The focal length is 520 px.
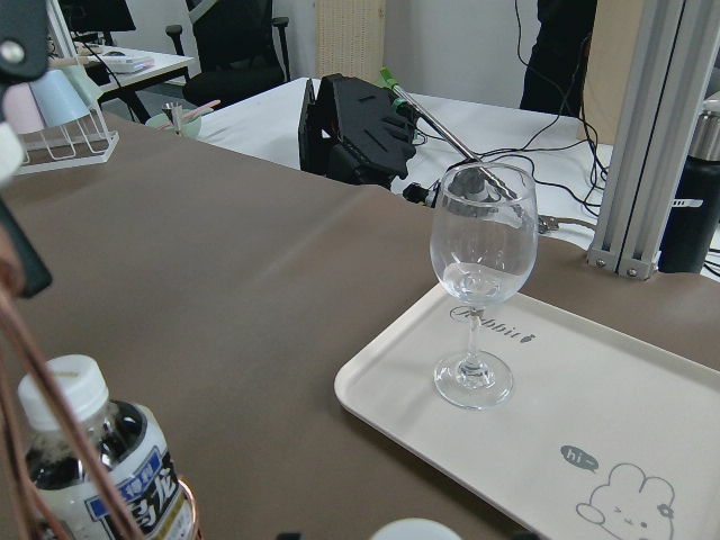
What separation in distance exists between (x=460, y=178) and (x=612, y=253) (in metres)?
0.286

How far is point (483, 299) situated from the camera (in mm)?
382

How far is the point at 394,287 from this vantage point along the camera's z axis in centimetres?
59.4

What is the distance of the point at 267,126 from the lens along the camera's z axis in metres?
1.354

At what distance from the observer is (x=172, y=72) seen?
205.2cm

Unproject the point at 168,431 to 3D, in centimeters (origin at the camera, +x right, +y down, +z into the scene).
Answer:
(-16.8, 14.2, 45.3)

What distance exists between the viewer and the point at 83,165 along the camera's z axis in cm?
96.2

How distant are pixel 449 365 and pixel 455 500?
0.132 meters

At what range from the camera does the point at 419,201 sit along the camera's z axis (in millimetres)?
912

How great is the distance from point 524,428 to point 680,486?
0.371ft

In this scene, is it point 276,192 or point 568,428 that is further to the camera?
point 276,192

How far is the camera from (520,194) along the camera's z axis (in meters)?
0.365

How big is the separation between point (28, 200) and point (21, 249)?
86.3 cm

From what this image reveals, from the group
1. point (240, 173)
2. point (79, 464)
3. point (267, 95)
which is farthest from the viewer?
point (267, 95)

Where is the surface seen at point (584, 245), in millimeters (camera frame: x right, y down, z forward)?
(349, -35, 814)

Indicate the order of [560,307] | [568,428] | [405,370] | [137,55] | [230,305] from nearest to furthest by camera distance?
[568,428]
[405,370]
[560,307]
[230,305]
[137,55]

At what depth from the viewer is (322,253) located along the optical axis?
662mm

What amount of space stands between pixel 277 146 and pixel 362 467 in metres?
0.958

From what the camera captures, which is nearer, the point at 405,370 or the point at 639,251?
the point at 405,370

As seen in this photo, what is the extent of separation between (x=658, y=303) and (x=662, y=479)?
21.0 centimetres

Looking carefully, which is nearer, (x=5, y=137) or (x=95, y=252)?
(x=5, y=137)

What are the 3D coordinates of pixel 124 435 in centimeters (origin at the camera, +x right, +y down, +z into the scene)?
(-10.7, 7.6, 23.6)

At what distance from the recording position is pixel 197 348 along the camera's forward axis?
0.537 meters
